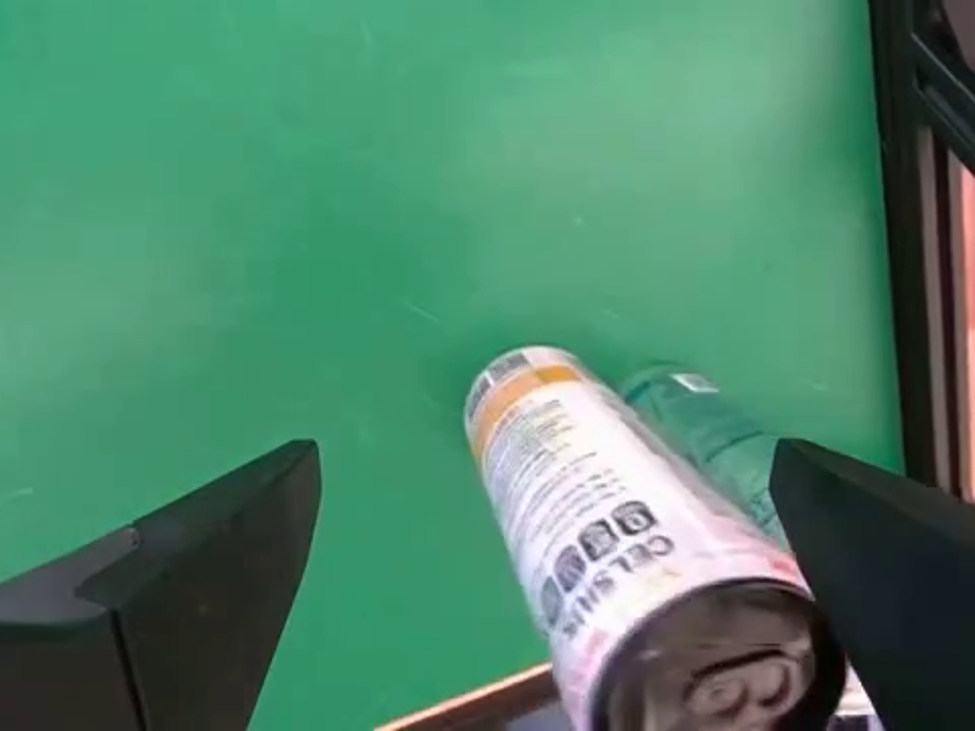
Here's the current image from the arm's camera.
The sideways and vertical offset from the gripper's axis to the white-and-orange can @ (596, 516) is 0.013 metres to the right and 0.038 metres down.
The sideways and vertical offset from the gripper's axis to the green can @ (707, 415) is 0.069 metres to the right and 0.052 metres down.
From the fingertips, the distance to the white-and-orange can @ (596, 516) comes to 0.061 metres.
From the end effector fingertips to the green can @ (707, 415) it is 0.164 metres.
